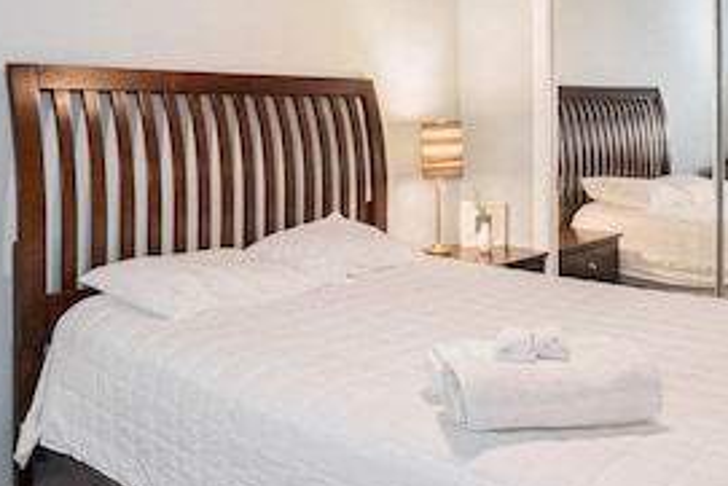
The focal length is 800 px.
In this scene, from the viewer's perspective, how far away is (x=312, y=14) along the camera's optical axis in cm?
356

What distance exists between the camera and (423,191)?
4230mm

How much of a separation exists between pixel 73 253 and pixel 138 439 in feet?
2.83

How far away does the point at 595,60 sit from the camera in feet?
12.7

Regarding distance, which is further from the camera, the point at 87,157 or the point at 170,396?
the point at 87,157

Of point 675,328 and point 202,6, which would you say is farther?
point 202,6

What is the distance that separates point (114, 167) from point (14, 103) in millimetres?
429

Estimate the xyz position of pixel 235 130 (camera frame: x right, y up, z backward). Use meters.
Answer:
(-0.52, 0.47, -3.25)

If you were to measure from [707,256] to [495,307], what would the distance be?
1.49 m

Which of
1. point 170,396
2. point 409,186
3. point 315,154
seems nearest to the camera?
point 170,396

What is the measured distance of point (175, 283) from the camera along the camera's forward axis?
253cm

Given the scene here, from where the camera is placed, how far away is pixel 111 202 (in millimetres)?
2913

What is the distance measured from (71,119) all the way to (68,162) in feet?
0.48

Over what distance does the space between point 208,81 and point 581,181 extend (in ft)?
6.41

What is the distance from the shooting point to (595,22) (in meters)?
3.81

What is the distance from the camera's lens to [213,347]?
2.16 meters

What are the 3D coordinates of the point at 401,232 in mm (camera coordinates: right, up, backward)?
(196, 71, -4150)

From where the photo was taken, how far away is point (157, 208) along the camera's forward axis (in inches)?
118

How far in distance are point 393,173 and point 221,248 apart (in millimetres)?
1189

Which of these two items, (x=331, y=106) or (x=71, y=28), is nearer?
(x=71, y=28)

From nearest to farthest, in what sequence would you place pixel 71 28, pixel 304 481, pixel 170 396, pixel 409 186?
pixel 304 481 → pixel 170 396 → pixel 71 28 → pixel 409 186

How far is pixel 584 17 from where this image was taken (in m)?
3.84

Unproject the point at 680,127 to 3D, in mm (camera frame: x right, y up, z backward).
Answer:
(1440, 530, -3553)
